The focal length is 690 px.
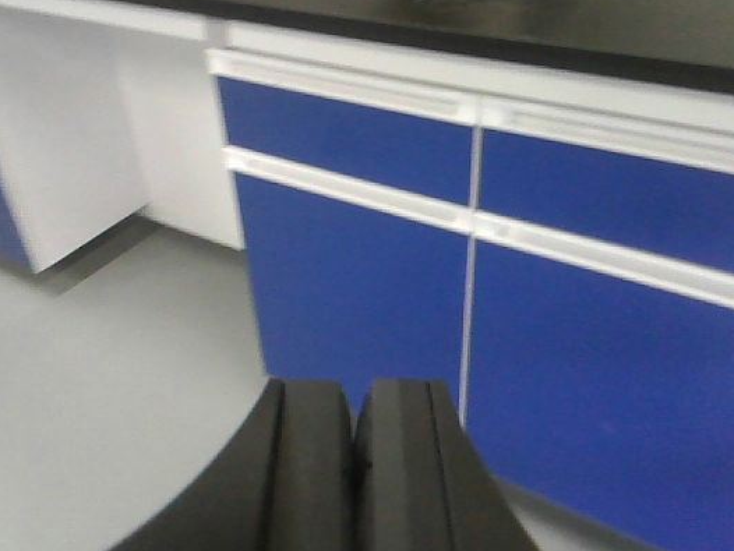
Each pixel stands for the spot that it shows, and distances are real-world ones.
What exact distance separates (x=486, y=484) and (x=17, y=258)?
1.717 metres

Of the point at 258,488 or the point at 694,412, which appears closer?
the point at 258,488

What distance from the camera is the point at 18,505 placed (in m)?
1.221

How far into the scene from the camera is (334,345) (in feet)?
3.584

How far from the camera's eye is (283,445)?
0.098 metres

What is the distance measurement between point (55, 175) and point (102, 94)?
206 millimetres

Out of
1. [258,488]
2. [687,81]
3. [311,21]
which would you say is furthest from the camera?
[311,21]

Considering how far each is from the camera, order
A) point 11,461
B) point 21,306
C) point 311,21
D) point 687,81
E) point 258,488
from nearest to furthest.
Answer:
point 258,488 < point 687,81 < point 311,21 < point 11,461 < point 21,306

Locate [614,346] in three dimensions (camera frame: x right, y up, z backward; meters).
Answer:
(0.285, -0.082, -0.803)

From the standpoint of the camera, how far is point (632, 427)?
2.817 feet

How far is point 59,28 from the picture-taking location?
1.382 meters

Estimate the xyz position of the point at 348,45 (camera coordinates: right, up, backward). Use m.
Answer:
(-0.021, 0.256, -0.759)

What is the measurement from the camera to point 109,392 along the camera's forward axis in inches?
55.64

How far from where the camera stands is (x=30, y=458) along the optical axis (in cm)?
129.4

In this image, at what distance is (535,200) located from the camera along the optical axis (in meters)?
0.748

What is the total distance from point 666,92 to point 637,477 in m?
0.515

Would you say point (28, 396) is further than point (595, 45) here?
Yes

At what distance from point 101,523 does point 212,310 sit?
542 millimetres

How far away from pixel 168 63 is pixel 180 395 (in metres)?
0.686

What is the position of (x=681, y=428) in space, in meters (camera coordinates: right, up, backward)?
(0.366, -0.178, -0.818)

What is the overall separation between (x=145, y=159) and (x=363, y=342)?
896 mm

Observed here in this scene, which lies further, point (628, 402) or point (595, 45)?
point (628, 402)

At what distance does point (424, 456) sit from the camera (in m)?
0.096
